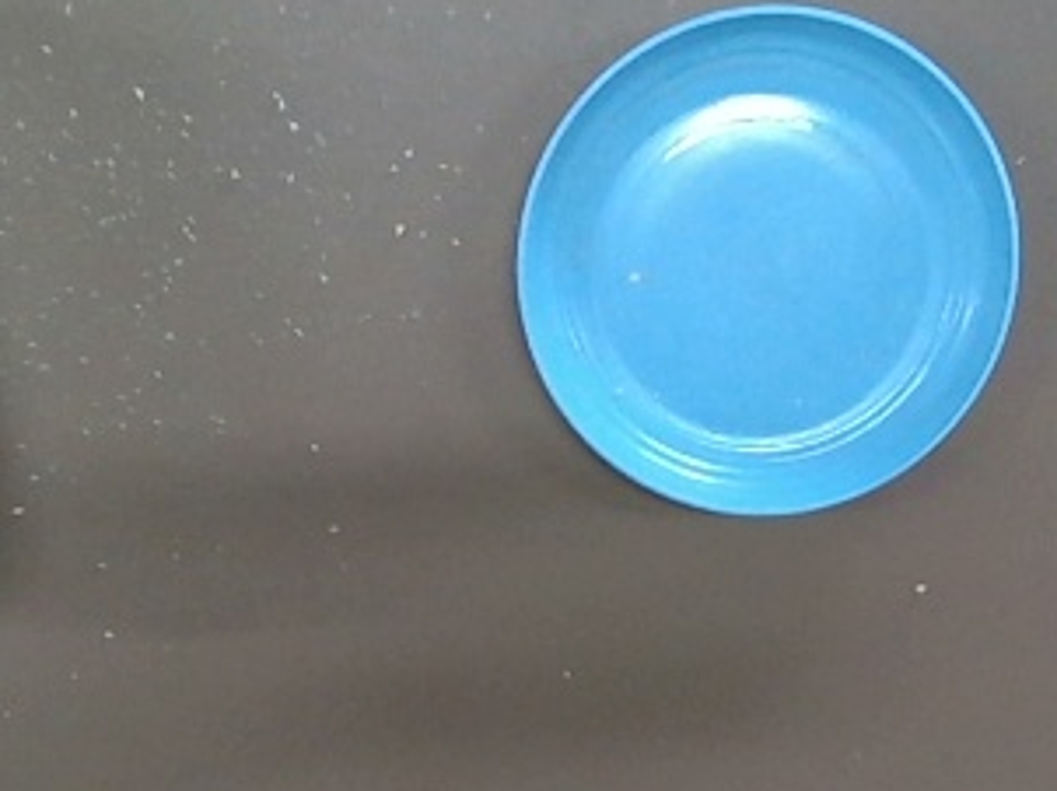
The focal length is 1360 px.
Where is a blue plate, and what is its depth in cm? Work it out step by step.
Position in the image: (771, 211)
Endpoints: (768, 8), (768, 512)
Size in the image = 512 - 8 = 504 px
Actual size: about 19.6 cm
Distance from the camera = focal length * actual size / size in the image = 1360 * 19.6 / 504 = 52.9 cm
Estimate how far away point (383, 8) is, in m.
0.519
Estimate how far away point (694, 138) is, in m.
0.533
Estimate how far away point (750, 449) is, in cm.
56.6
